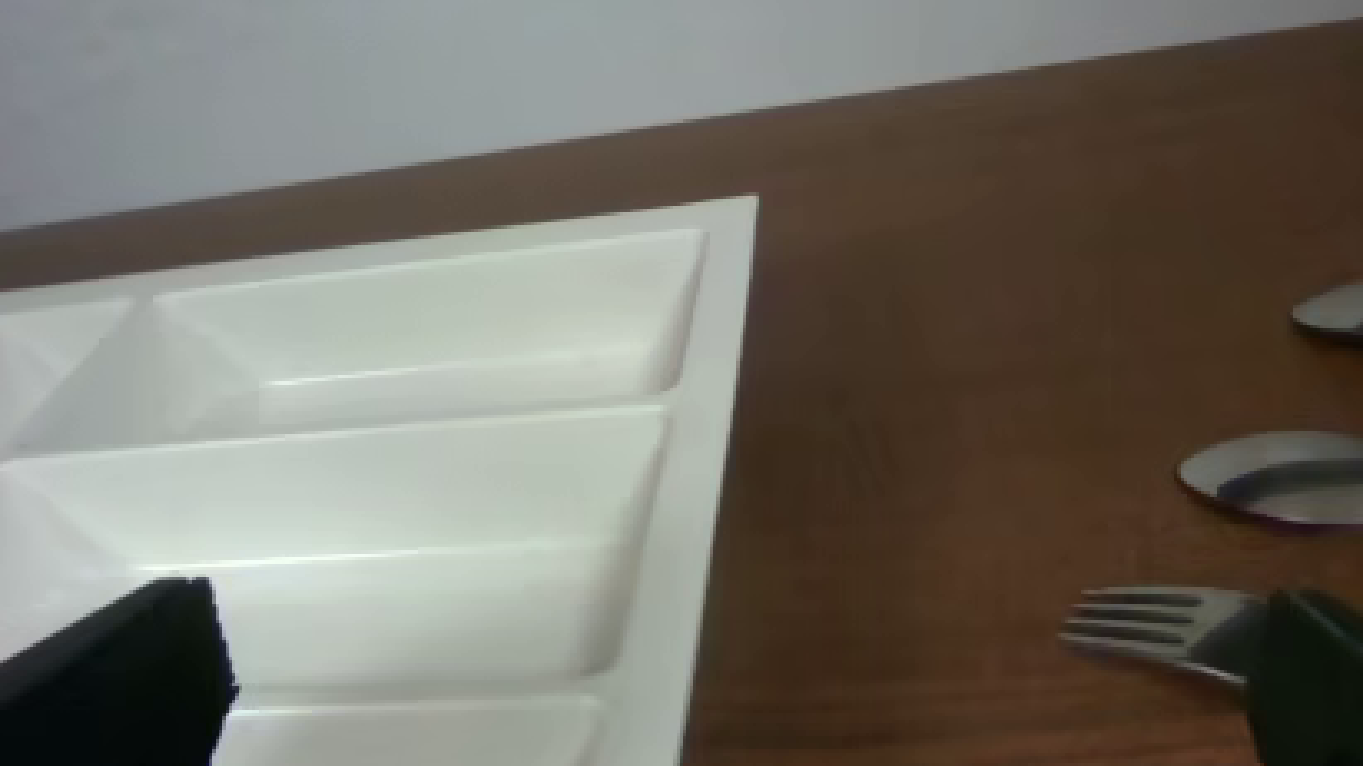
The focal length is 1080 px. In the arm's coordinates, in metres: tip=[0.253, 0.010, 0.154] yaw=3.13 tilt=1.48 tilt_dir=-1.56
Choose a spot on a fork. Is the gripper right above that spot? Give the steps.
Fork: pixel (1168, 625)
Spot straight below the gripper: below the picture
Error right in the picture ≈ 0.084 m
Error up in the picture ≈ 0.127 m
Picture right, in the arm's axes = (cos(yaw), sin(yaw)) = (cos(3.13), sin(3.13)) = (-1.000, 0.012)
Picture up, in the arm's axes = (-sin(yaw), cos(yaw)) = (-0.012, -1.000)
Move = error right * picture right + error up * picture up = 0.084 * (-1.000, 0.012) + 0.127 * (-0.012, -1.000) = (-0.086, -0.126) m
Target = tip + move = (0.253, 0.010) + (-0.086, -0.126) = (0.167, -0.116) m
Distance to move = sqrt((-0.086)^2 + (-0.126)^2) = 0.153 m
Lined up (within 0.02 m)? 0.153 >= 0.02, so no
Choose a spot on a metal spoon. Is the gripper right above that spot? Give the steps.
Metal spoon: pixel (1321, 479)
Spot straight below the gripper: below the picture
Error right in the picture ≈ 0.141 m
Error up in the picture ≈ 0.170 m
Picture right, in the arm's axes = (cos(yaw), sin(yaw)) = (cos(3.13), sin(3.13)) = (-1.000, 0.012)
Picture up, in the arm's axes = (-sin(yaw), cos(yaw)) = (-0.012, -1.000)
Move = error right * picture right + error up * picture up = 0.141 * (-1.000, 0.012) + 0.170 * (-0.012, -1.000) = (-0.143, -0.168) m
Target = tip + move = (0.253, 0.010) + (-0.143, -0.168) = (0.110, -0.158) m
Distance to move = sqrt((-0.143)^2 + (-0.168)^2) = 0.221 m
Lined up (within 0.02 m)? 0.221 >= 0.02, so no
